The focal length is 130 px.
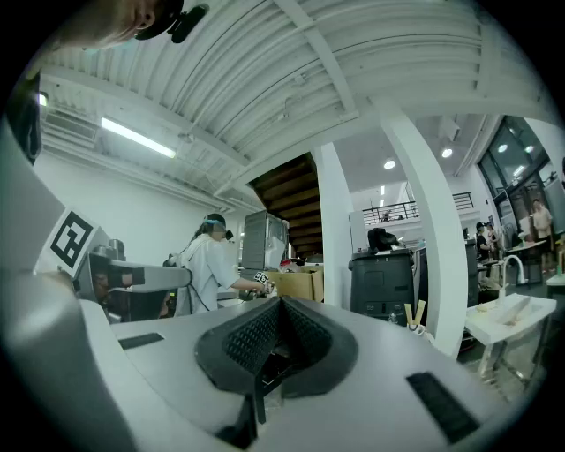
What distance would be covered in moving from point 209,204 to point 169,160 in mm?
1267

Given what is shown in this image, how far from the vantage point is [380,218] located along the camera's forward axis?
5098 mm

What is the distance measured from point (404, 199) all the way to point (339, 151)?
3.746 m

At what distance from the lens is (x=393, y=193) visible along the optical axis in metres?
4.941

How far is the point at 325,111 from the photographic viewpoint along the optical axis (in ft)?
4.014

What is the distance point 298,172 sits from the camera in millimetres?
2041

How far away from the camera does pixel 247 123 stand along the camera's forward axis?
138.7 cm

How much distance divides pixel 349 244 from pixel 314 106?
193.4 cm

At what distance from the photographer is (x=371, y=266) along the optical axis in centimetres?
98.7

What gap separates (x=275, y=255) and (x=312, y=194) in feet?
3.949

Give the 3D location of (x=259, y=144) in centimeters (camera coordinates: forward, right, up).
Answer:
(171.6, -33.3, 121.7)

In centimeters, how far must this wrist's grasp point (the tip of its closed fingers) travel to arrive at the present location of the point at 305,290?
100.0

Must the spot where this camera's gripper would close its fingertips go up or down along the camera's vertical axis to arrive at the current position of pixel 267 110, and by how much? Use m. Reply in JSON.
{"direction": "up", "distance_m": 1.423}

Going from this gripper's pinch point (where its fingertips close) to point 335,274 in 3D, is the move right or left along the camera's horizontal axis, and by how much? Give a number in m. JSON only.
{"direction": "right", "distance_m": 0.477}

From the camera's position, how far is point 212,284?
78.2 cm

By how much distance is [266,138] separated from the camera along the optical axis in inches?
63.59

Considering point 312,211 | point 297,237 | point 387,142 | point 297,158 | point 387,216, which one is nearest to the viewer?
point 297,158

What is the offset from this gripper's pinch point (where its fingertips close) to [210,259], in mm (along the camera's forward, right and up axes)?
(661, -450, -144)

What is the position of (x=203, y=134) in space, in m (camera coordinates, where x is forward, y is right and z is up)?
(1.373, -1.040, 1.232)

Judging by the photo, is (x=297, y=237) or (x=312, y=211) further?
(x=297, y=237)

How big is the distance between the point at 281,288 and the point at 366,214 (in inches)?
221.82

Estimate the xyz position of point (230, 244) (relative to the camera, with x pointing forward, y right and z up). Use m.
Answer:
(3.251, -1.332, -0.393)

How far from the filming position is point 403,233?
4.223m

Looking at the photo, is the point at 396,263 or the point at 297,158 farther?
the point at 297,158

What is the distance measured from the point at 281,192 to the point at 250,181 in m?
0.606

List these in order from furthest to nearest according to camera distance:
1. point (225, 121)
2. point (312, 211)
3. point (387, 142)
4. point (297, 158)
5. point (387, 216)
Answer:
1. point (387, 216)
2. point (387, 142)
3. point (312, 211)
4. point (297, 158)
5. point (225, 121)
